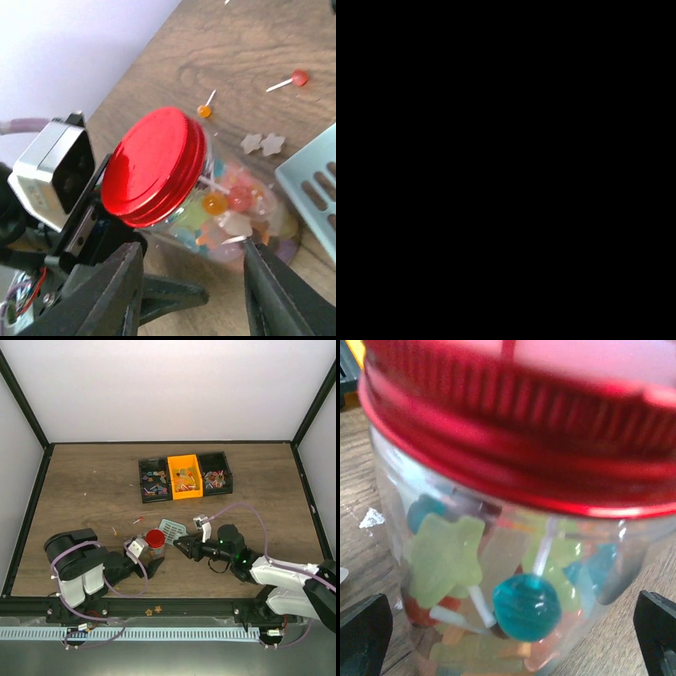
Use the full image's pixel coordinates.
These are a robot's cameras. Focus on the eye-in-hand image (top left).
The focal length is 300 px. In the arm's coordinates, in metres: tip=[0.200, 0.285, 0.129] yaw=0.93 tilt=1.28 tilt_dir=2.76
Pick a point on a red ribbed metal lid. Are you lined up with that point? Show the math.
Red ribbed metal lid: pixel (155, 165)
Spot straight below the gripper: (330, 330)
Gap right in the picture: about -0.021 m
Gap up in the picture: about 0.050 m
Picture right, in the arm's axes = (cos(yaw), sin(yaw)) = (cos(0.93), sin(0.93)) = (0.598, 0.802)
Picture up, in the arm's axes = (-sin(yaw), cos(yaw)) = (-0.802, 0.598)
Move = gap right * picture right + gap up * picture up = -0.021 * (0.598, 0.802) + 0.050 * (-0.802, 0.598) = (-0.053, 0.013) m
Target = tip + move = (0.200, 0.285) + (-0.053, 0.013) = (0.147, 0.298) m
Distance to move = sqrt((-0.053)^2 + 0.013^2) = 0.055 m
Lined up (within 0.02 m)? 0.055 >= 0.02, so no
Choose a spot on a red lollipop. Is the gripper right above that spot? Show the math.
Red lollipop: pixel (298, 77)
Spot straight below the gripper: (330, 330)
Gap right in the picture: about 0.038 m (as if seen from straight overhead; perspective puts the point's pixel left of the landing spot)
Gap up in the picture: about 0.194 m
Picture right, in the arm's axes = (cos(yaw), sin(yaw)) = (cos(0.93), sin(0.93)) = (0.598, 0.802)
Picture up, in the arm's axes = (-sin(yaw), cos(yaw)) = (-0.802, 0.598)
Move = gap right * picture right + gap up * picture up = 0.038 * (0.598, 0.802) + 0.194 * (-0.802, 0.598) = (-0.133, 0.146) m
Target = tip + move = (0.200, 0.285) + (-0.133, 0.146) = (0.067, 0.431) m
Distance to move = sqrt((-0.133)^2 + 0.146^2) = 0.197 m
Lined up (within 0.02 m)? 0.197 >= 0.02, so no
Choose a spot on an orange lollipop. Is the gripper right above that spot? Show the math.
Orange lollipop: pixel (204, 111)
Spot straight below the gripper: (330, 330)
Gap right in the picture: about -0.068 m
Gap up in the picture: about 0.227 m
Picture right, in the arm's axes = (cos(yaw), sin(yaw)) = (cos(0.93), sin(0.93)) = (0.598, 0.802)
Picture up, in the arm's axes = (-sin(yaw), cos(yaw)) = (-0.802, 0.598)
Move = gap right * picture right + gap up * picture up = -0.068 * (0.598, 0.802) + 0.227 * (-0.802, 0.598) = (-0.223, 0.081) m
Target = tip + move = (0.200, 0.285) + (-0.223, 0.081) = (-0.023, 0.366) m
Distance to move = sqrt((-0.223)^2 + 0.081^2) = 0.237 m
Lined up (within 0.02 m)? 0.237 >= 0.02, so no
